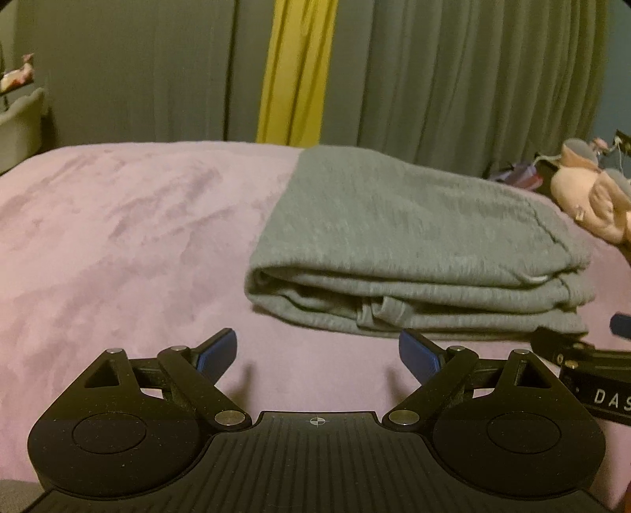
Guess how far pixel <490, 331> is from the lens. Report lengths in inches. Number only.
8.8
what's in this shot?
A black gripper faces a folded grey-green cloth on a pink bed cover, with grey and yellow curtains behind and a plush toy off to the right.
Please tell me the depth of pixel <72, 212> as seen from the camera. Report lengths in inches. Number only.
11.4
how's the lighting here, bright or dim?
Fairly dim and soft, with a slight yellowish cast toward the back.
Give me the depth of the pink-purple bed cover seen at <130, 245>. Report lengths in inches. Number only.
10.1
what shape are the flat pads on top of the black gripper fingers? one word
Round
